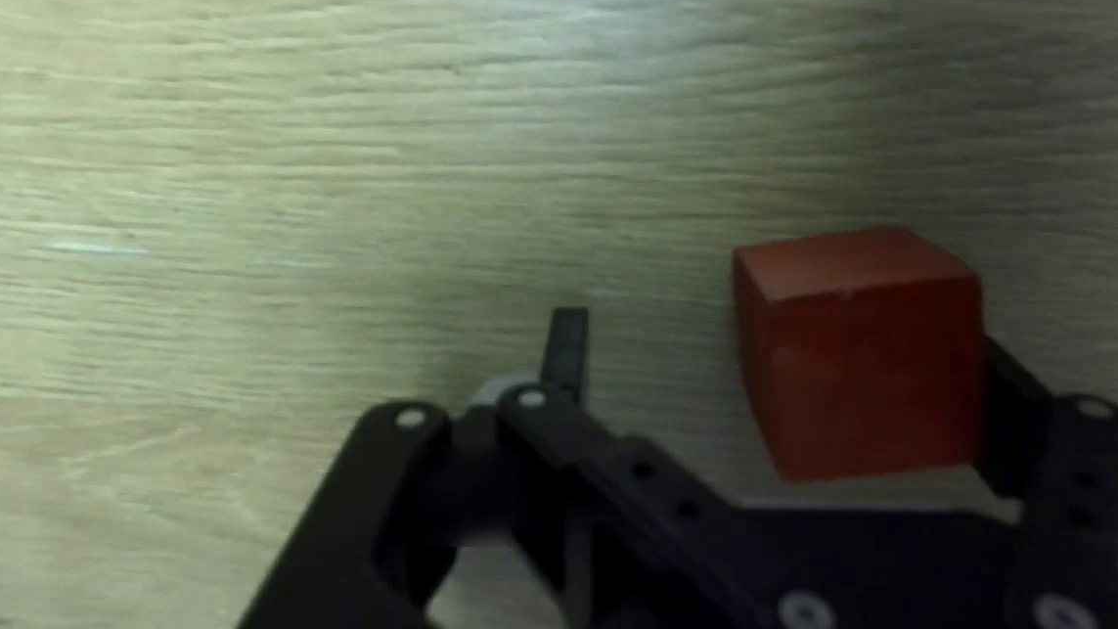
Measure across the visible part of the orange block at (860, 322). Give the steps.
Real size: about 5.4 cm
Edge pixels: (849, 232), (879, 475)
Size in pixels = sqrt((879 - 849)^2 + (475 - 232)^2) = 245 px
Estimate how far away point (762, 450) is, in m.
0.188
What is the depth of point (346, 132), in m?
0.169
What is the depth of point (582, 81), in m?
0.164
